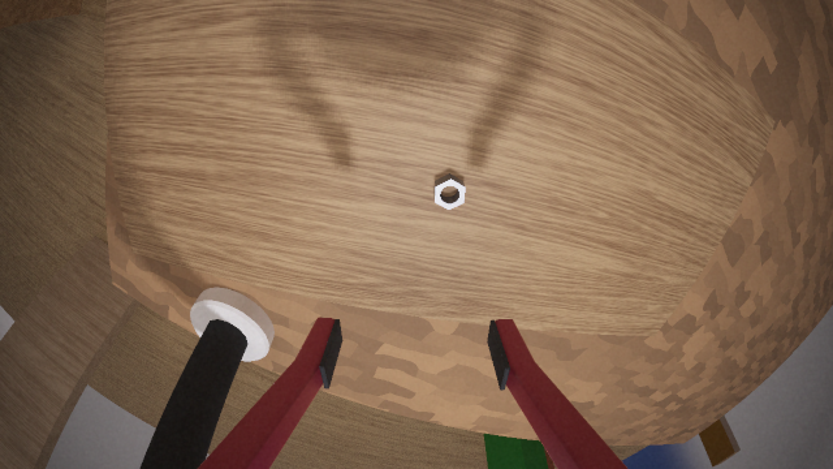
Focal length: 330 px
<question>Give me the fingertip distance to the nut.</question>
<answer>10.6 cm</answer>
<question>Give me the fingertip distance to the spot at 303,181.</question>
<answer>13.4 cm</answer>
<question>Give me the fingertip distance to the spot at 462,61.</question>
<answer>15.0 cm</answer>
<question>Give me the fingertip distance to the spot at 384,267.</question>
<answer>12.0 cm</answer>
